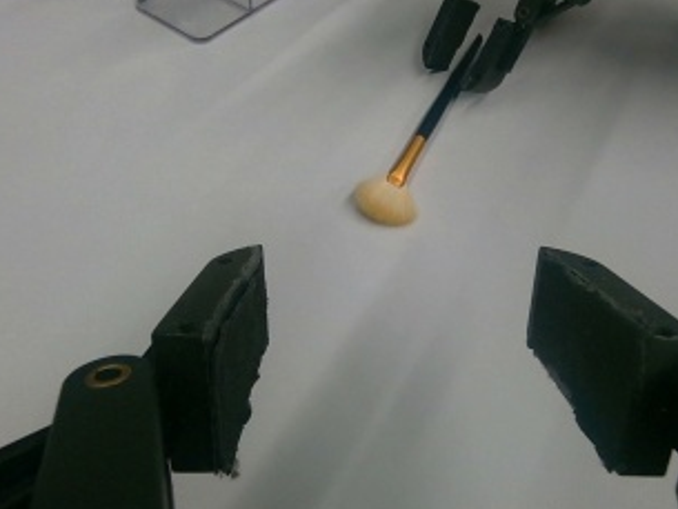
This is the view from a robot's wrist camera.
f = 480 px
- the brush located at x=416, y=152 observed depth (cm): 23.7
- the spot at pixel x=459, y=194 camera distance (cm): 23.1
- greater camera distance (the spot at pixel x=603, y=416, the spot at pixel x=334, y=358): spot at pixel x=334, y=358
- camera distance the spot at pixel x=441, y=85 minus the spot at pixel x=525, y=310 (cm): 7.4
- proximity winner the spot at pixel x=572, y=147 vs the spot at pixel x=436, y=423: spot at pixel x=436, y=423
